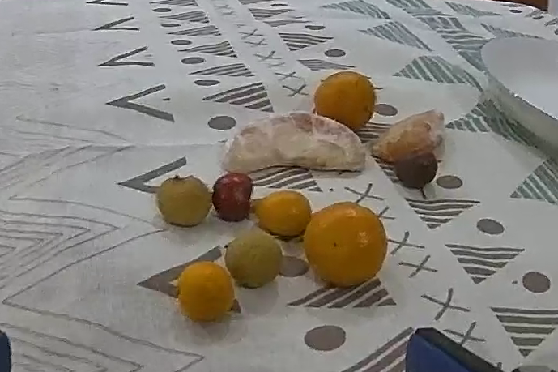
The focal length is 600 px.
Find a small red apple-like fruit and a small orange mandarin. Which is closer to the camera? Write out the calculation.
Small red apple-like fruit: pixel (233, 196), depth ~ 31.6 cm
Small orange mandarin: pixel (206, 291), depth ~ 25.8 cm
Comparison: 25.8 < 31.6
Answer: small orange mandarin
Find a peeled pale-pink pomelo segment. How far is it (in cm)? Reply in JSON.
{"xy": [294, 143], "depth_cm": 37.1}
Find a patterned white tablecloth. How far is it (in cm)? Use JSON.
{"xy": [56, 176], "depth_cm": 34.6}
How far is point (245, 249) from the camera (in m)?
0.276
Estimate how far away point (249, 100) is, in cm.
43.0
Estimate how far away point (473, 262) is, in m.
0.300
